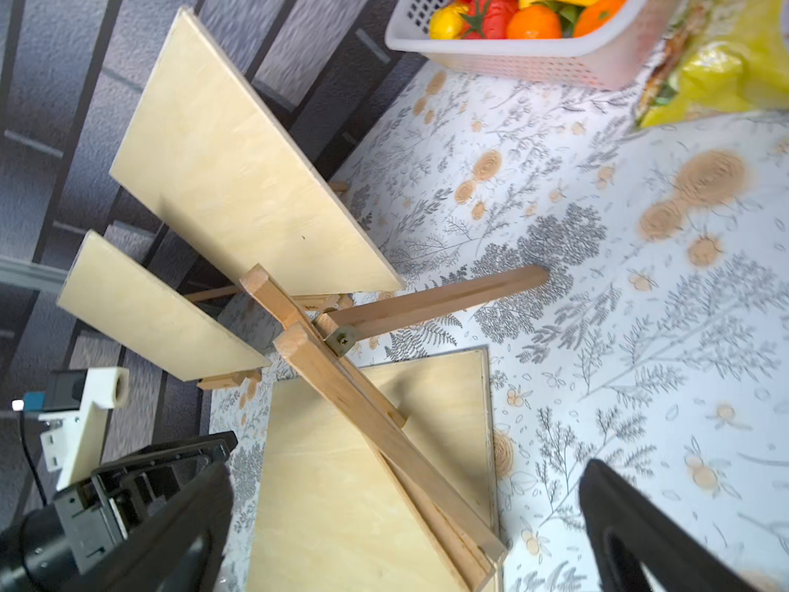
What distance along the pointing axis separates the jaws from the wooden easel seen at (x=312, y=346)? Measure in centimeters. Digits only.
7

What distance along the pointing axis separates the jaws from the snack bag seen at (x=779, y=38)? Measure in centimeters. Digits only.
20

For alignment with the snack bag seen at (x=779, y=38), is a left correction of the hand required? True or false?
false

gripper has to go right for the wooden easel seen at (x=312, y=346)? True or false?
false

